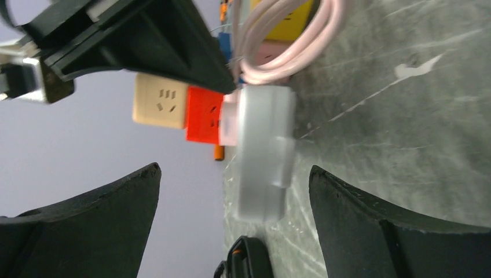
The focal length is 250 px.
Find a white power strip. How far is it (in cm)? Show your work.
Location: (258, 110)
Edge pixels: (256, 221), (258, 86)
Size in pixels = √((258 - 256)² + (221 - 86)²) = 135 px
True size ≈ 7.7 cm
Depth = focal length × true size / size in pixels = 250 × 7.7 / 135 = 14.3 cm
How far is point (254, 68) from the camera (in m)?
0.177
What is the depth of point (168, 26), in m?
0.166
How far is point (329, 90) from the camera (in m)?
0.260
